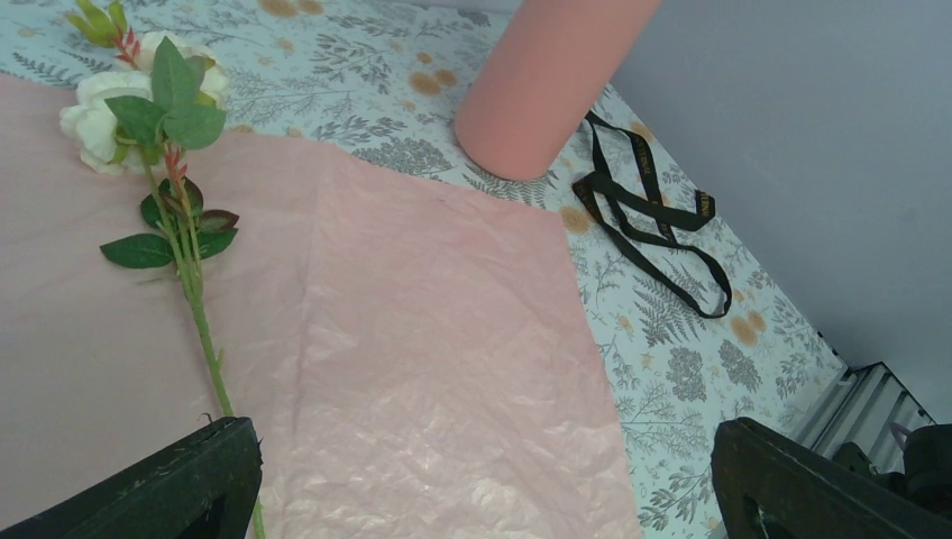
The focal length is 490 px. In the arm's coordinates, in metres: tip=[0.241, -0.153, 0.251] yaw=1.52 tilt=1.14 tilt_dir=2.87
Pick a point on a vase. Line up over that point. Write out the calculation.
Vase: at (548, 81)
Spot straight below the gripper: below the picture
Offset right in the picture ≈ 0.118 m
Offset up in the picture ≈ 0.374 m
Picture right, in the arm's axes = (cos(yaw), sin(yaw)) = (cos(1.52), sin(1.52)) = (0.051, 0.999)
Picture up, in the arm's axes = (-sin(yaw), cos(yaw)) = (-0.999, 0.051)
Move = offset right · picture right + offset up · picture up = 0.118 · (0.051, 0.999) + 0.374 · (-0.999, 0.051) = (-0.368, 0.137) m
Goal = tip + move = (0.241, -0.153) + (-0.368, 0.137) = (-0.127, -0.016) m
Distance to move = √((-0.368)² + 0.137²) = 0.393 m
Lined up before the move (within 0.02 m)? 0.393 ≥ 0.02, so no
